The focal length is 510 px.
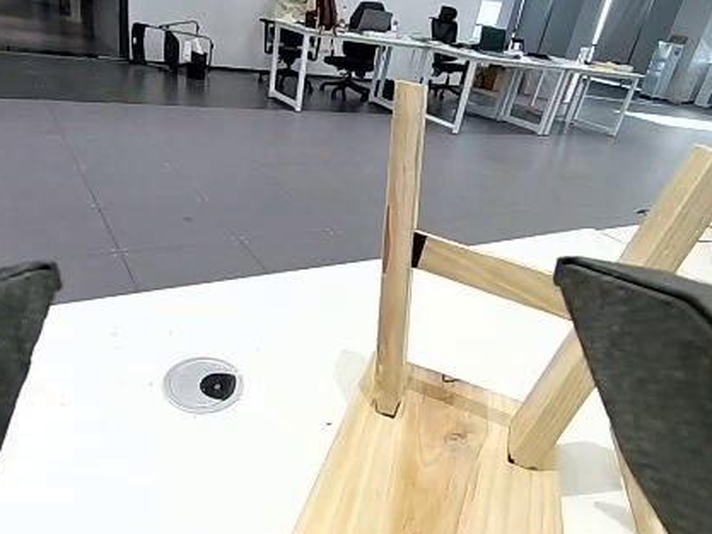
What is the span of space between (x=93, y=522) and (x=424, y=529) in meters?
0.184

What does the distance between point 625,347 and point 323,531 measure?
24.2 centimetres

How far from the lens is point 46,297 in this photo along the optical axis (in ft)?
0.303

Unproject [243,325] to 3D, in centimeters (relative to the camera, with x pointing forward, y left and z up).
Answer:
(48.3, 10.6, -5.4)

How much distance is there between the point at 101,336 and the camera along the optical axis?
43.4 cm

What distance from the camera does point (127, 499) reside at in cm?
30.4

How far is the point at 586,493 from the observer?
1.143 feet

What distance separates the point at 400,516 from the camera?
287 mm

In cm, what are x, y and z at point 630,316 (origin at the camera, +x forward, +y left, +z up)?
(7.8, -4.1, -0.7)

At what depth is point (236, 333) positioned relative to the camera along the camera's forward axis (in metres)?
0.471

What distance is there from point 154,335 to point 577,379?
338mm

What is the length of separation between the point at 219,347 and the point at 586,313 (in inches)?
15.66

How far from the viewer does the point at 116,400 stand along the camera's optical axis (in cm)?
37.6

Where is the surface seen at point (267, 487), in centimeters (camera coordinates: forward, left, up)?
(32.2, 5.6, -13.8)

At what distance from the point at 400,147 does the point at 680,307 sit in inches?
9.40

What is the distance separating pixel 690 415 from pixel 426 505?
0.846ft

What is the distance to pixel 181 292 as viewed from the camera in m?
0.512

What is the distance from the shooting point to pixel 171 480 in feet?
1.050
